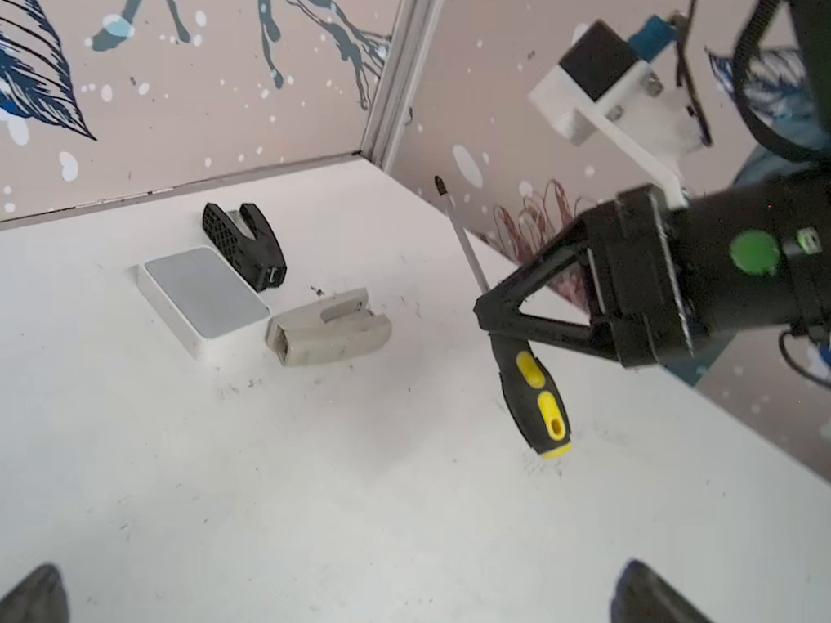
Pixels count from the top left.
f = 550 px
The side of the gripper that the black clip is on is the left.
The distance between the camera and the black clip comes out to four hundred ninety-one millimetres.
